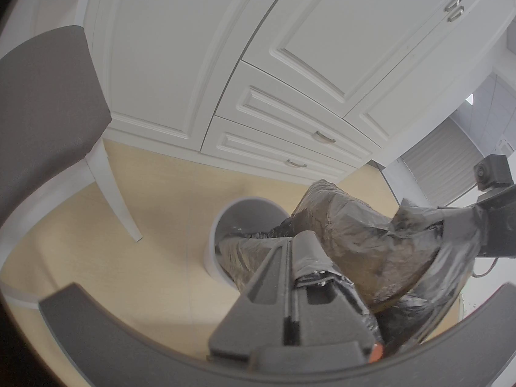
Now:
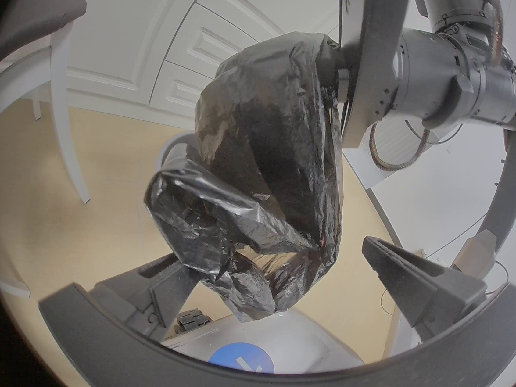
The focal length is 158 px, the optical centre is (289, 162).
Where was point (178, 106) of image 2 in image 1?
[229, 154]
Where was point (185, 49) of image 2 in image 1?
[234, 105]
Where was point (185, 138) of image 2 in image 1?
[235, 206]
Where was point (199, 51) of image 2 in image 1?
[249, 107]
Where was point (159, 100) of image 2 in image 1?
[210, 148]
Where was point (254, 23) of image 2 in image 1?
[303, 78]
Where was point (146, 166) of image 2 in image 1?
[199, 209]
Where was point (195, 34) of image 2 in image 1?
[243, 91]
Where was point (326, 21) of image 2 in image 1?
[379, 68]
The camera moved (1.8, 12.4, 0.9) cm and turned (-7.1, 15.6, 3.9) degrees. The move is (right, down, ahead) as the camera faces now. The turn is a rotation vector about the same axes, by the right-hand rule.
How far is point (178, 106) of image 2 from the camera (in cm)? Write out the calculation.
In image 1: (229, 154)
Lens distortion: too large to triangulate
Depth ≈ 48.3 cm
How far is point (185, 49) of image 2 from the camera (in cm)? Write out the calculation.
In image 1: (234, 105)
Lens distortion: too large to triangulate
Depth ≈ 33.7 cm
